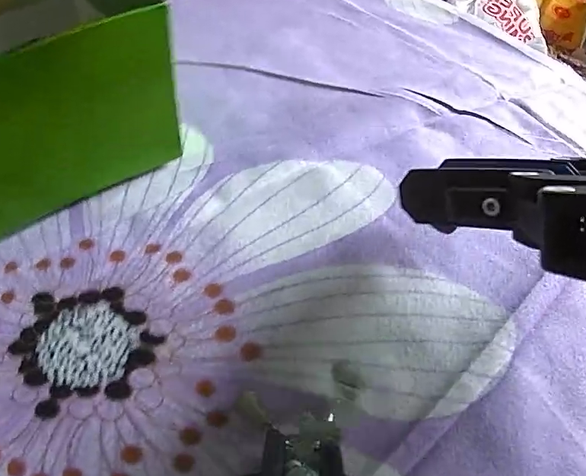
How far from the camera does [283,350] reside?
0.144 metres

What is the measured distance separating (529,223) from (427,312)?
55 millimetres

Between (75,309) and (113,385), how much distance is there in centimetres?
3.4

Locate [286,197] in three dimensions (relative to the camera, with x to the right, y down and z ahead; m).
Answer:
(-0.003, -0.017, 0.191)

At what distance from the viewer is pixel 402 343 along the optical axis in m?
0.148

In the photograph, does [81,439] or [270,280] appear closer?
[81,439]

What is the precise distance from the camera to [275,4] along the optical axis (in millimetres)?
351

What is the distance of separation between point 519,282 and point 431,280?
39mm

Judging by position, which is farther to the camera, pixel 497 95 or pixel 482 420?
pixel 497 95

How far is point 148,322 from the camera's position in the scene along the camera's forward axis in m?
0.147

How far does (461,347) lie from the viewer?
148 millimetres

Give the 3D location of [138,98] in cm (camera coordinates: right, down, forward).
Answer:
(-5.9, -5.6, 16.9)

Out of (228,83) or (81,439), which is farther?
(228,83)

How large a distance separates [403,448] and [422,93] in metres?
0.206

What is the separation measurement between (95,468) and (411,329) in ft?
0.360

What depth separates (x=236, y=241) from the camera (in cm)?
17.3

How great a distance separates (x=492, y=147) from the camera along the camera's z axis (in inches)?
9.12

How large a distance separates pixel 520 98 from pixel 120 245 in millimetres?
260

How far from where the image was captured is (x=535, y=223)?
0.363 ft

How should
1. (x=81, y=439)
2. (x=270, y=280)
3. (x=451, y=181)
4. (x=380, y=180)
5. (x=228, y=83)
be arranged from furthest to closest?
1. (x=228, y=83)
2. (x=380, y=180)
3. (x=270, y=280)
4. (x=451, y=181)
5. (x=81, y=439)

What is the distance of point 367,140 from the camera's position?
8.76 inches

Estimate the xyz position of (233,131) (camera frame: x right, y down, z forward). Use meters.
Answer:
(-0.028, -0.052, 0.221)

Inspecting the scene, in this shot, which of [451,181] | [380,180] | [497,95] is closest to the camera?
[451,181]
